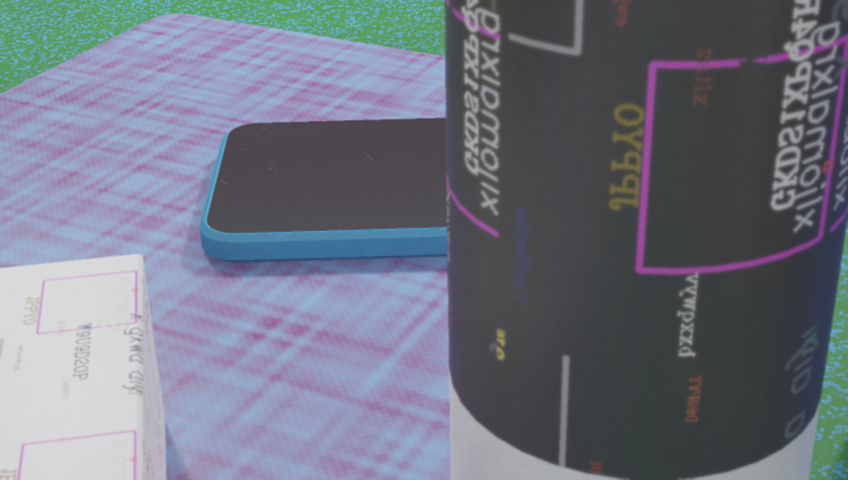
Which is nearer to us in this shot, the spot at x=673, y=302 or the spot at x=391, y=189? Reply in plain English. That would be the spot at x=673, y=302.
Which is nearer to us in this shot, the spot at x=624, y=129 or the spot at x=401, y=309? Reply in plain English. That would be the spot at x=624, y=129.
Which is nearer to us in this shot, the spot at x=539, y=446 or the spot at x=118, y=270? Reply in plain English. That would be the spot at x=539, y=446.
